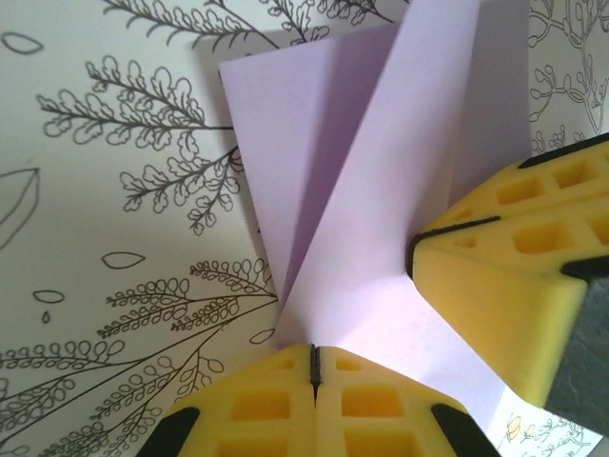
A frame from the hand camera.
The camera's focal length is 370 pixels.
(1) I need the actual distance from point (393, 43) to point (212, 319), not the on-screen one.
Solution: 7.3 cm.
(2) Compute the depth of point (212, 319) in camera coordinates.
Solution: 8.2 cm.
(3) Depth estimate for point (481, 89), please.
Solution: 10.4 cm.
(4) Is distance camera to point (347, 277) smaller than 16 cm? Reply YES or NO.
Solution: YES.
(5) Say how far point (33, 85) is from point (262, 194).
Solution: 4.2 cm.
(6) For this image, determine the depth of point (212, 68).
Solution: 6.8 cm.
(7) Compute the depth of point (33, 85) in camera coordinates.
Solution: 5.6 cm.
